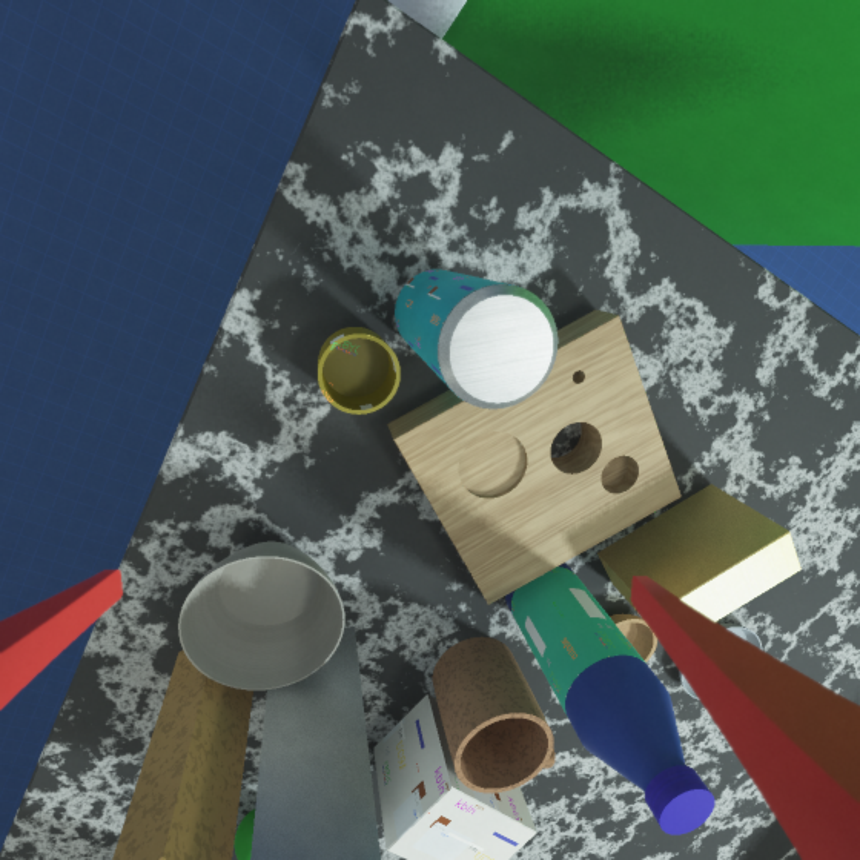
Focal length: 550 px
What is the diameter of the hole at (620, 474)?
2.9 cm.

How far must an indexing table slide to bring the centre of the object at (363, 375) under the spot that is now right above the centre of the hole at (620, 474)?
19.6 cm.

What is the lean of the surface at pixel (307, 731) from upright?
0°.

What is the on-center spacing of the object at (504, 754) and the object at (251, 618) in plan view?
19.0 cm.

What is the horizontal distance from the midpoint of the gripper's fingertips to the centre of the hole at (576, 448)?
17.0 cm.

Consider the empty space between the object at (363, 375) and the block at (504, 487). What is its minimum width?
2.2 cm.

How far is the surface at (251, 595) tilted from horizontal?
0°.

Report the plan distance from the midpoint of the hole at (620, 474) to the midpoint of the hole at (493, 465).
9.5 cm.

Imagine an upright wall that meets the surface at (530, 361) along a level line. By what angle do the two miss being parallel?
90°.

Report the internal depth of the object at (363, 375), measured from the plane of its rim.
2.8 cm.

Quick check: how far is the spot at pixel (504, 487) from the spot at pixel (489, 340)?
16.9 cm.

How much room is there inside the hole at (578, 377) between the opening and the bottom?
0.9 cm.

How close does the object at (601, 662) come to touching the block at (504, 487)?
0.7 cm.

